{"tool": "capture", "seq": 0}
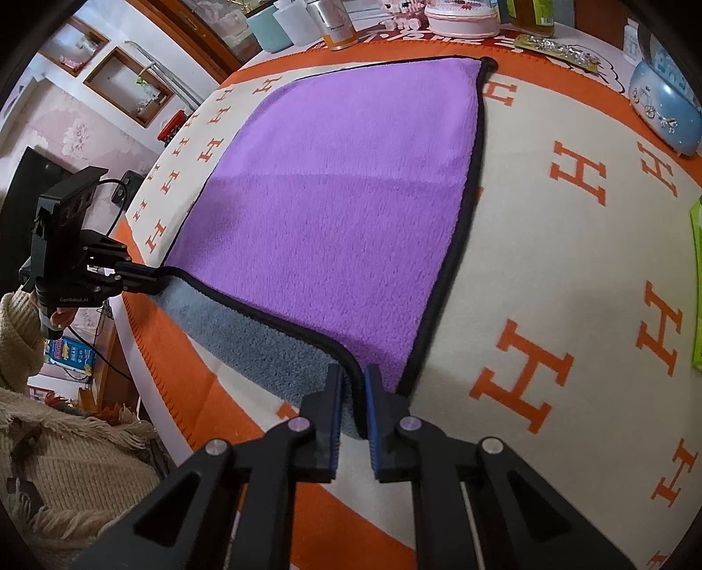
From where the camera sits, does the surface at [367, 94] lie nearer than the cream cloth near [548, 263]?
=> no
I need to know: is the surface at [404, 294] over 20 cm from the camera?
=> no
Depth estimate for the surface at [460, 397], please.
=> The range from the camera to the surface at [460, 397] is 12.3 cm.
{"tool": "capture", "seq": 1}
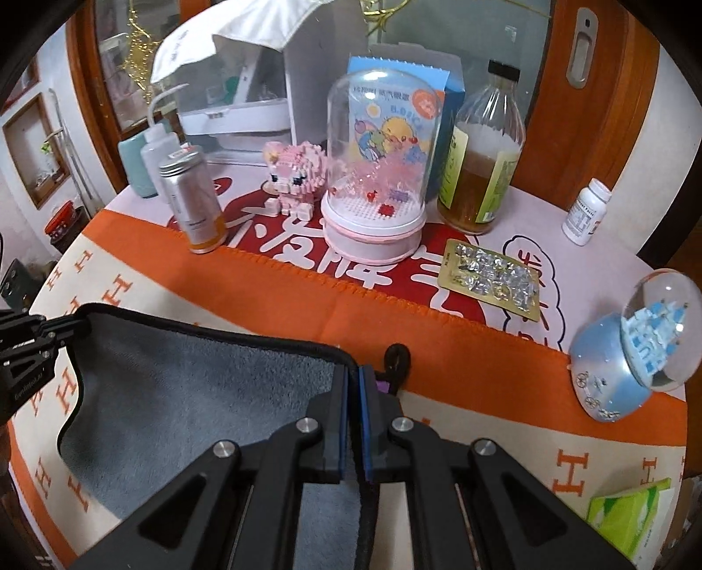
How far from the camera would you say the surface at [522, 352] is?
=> The surface at [522, 352] appears at a camera distance of 20.6 cm.
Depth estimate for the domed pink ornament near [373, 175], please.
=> The domed pink ornament near [373, 175] sits 21.7 cm from the camera.
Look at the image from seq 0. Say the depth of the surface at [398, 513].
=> From the lens, the surface at [398, 513] is about 11.6 cm away.
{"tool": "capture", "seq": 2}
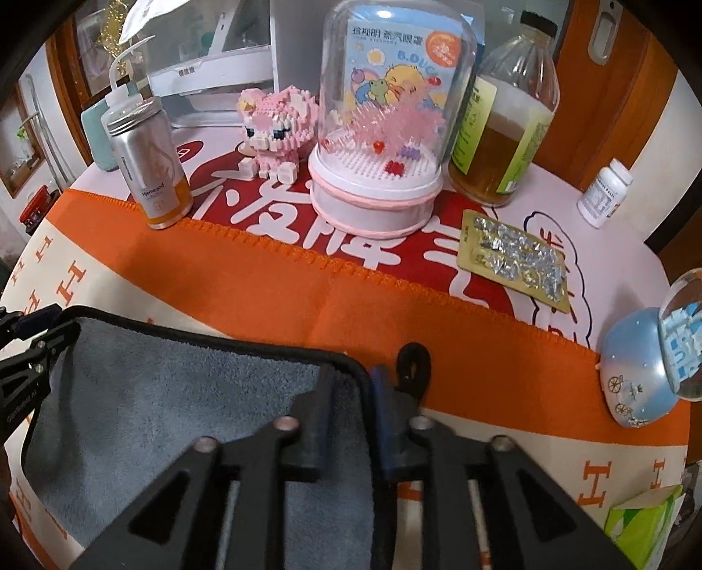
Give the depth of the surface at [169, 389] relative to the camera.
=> The distance from the camera to the surface at [169, 389] is 12.3 cm.
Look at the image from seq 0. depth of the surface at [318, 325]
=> The surface at [318, 325] sits 15.9 cm from the camera.
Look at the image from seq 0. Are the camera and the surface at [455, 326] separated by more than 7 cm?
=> yes
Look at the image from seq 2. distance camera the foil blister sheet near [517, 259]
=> From where the picture was taken, the foil blister sheet near [517, 259] is about 19.3 cm away.
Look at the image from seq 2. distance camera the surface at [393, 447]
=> By my estimate, the surface at [393, 447] is 6.9 cm from the camera.
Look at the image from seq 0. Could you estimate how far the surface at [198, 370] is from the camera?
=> The surface at [198, 370] sits 19.7 cm from the camera.
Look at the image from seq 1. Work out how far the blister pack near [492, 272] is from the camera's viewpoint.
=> From the lens, the blister pack near [492, 272] is about 24.9 cm away.
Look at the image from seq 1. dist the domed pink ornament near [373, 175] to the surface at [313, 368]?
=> The estimated distance from the surface at [313, 368] to the domed pink ornament near [373, 175] is 16.8 cm.
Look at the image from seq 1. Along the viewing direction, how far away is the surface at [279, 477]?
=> The distance from the camera to the surface at [279, 477] comes out to 5.3 cm.
